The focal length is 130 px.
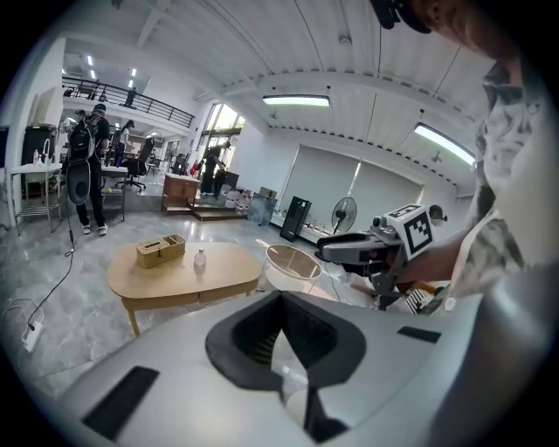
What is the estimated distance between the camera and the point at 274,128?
3.639 m

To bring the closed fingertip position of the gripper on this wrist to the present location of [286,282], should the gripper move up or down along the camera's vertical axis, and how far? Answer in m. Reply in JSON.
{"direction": "down", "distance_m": 0.487}

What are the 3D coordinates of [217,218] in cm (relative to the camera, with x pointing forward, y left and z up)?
(287.6, 144.2, 13.9)

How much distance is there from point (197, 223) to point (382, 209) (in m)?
4.242

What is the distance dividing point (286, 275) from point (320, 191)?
2925 mm

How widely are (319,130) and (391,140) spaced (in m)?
1.799

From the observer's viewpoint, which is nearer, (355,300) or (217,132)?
(355,300)

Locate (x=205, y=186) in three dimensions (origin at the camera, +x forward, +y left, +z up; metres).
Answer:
(3.677, 2.276, 1.186)

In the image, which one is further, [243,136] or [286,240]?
[243,136]

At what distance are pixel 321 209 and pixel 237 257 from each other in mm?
2969

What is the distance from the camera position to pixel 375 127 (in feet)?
6.203

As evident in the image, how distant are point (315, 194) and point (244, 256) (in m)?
2.992

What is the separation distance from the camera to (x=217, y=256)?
935 millimetres

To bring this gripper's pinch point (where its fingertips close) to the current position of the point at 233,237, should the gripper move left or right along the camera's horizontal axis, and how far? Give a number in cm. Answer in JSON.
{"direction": "left", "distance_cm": 88.3}

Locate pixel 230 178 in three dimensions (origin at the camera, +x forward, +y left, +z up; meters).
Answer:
(3.833, 1.533, 1.439)

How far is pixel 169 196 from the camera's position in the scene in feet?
6.775

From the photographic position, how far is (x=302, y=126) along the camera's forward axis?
305.2cm

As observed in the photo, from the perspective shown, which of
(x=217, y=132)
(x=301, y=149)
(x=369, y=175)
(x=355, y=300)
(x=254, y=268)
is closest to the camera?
(x=254, y=268)

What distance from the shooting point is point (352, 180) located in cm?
309.0

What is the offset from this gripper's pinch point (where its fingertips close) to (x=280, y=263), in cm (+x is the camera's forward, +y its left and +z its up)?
(142.9, -0.7, -40.9)

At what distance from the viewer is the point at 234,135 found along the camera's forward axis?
5050mm

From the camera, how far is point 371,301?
1719 millimetres

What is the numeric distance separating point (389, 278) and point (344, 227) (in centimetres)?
281.4

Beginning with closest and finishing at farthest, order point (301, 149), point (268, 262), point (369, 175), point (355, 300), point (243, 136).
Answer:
point (268, 262)
point (355, 300)
point (369, 175)
point (301, 149)
point (243, 136)

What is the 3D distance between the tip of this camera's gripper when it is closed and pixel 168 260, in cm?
92.2

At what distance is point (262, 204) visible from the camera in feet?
11.506

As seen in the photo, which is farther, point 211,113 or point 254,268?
point 211,113
